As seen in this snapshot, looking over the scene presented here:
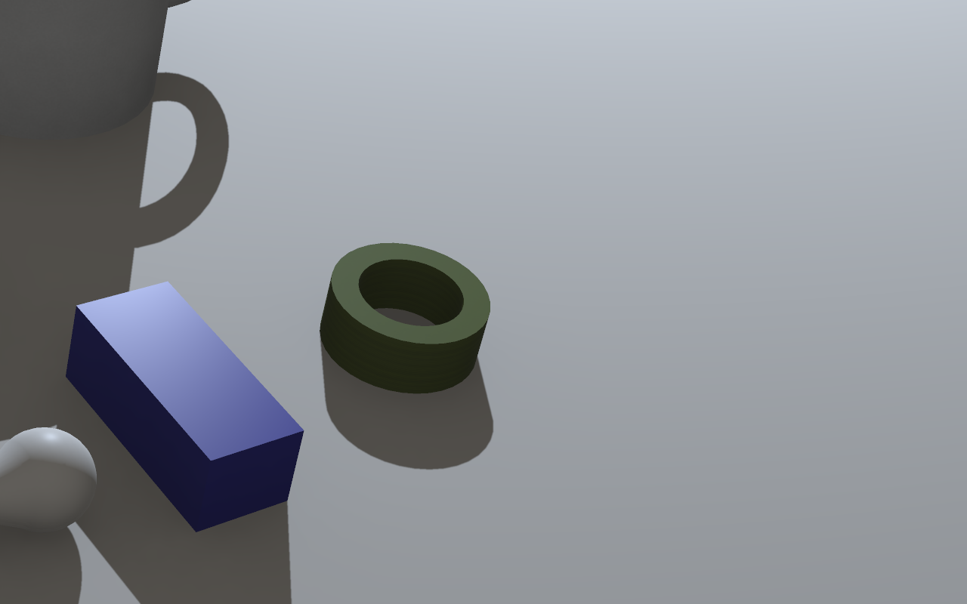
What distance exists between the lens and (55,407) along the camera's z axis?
2.048 feet

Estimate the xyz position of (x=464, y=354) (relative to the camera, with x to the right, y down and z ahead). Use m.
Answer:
(-0.006, 0.015, 0.665)

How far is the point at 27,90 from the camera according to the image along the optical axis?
71.1 centimetres

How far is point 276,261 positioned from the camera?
27.58 inches

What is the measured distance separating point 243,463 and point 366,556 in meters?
0.04

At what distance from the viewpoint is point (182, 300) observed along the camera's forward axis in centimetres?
63.3

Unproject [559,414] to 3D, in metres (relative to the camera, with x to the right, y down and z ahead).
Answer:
(0.023, 0.034, 0.672)

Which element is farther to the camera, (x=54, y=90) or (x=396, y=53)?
(x=396, y=53)

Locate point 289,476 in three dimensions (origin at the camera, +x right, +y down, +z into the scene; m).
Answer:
(-0.052, 0.047, 0.609)

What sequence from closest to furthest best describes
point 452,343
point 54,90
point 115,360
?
point 115,360 → point 452,343 → point 54,90

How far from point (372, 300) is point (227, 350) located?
0.262 feet

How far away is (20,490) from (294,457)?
0.08 metres

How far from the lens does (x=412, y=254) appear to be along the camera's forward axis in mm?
687

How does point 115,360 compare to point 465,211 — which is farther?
point 465,211

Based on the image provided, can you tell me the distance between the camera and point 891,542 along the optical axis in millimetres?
660

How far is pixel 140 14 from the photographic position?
71.6 cm

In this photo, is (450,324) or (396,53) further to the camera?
(396,53)

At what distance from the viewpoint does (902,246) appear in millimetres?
790

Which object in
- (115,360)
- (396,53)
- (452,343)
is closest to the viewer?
(115,360)

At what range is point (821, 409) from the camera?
0.70 m

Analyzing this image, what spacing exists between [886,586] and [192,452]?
203 mm

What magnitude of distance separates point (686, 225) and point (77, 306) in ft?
0.77

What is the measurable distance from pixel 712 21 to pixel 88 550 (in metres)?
0.40
